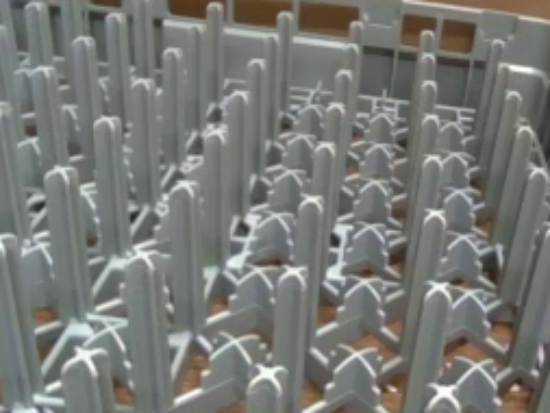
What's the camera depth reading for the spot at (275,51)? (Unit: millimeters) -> 566 millimetres
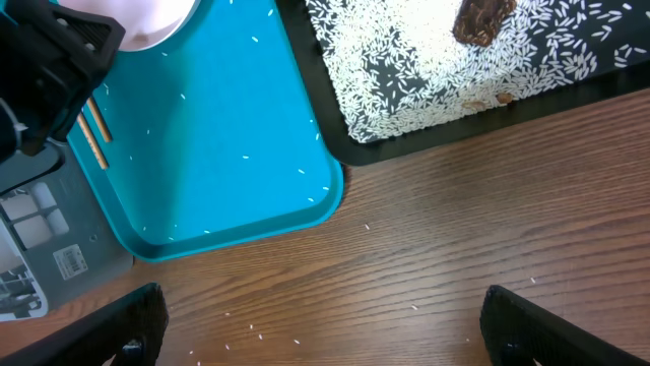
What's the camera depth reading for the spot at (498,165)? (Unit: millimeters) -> 260 millimetres
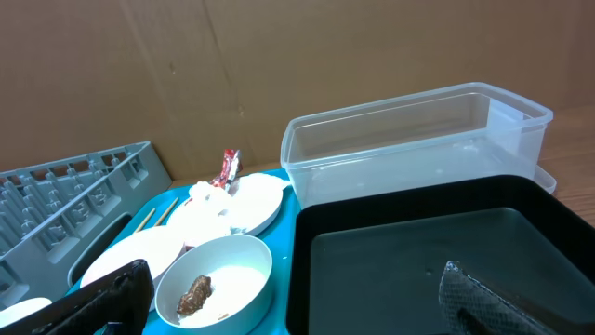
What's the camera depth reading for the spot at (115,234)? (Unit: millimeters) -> 489 millimetres
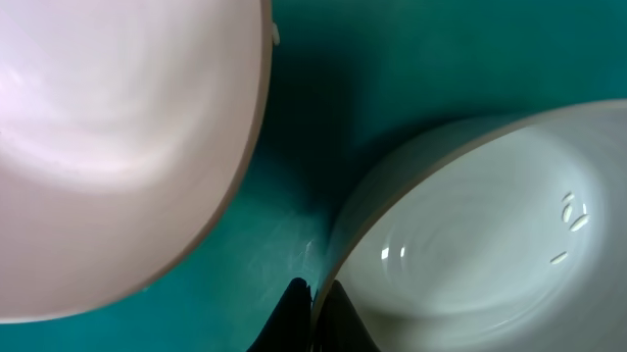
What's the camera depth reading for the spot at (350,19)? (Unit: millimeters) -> 95 millimetres
